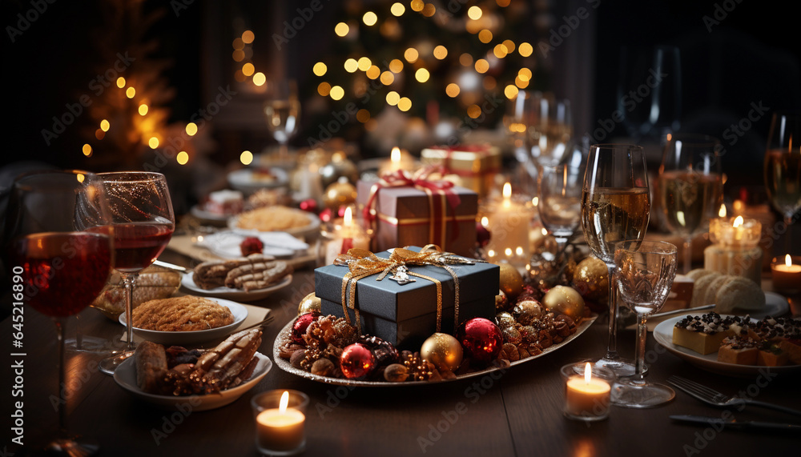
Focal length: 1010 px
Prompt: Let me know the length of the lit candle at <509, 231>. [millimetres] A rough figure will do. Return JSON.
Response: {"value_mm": 106}

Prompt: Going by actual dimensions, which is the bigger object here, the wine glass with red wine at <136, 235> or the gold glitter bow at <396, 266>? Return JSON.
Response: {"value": "wine glass with red wine"}

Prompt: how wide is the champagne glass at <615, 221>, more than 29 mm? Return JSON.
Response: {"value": true}

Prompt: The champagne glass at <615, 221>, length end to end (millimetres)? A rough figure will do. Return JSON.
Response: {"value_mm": 222}

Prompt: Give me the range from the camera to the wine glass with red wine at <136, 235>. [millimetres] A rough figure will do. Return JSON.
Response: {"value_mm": 980}

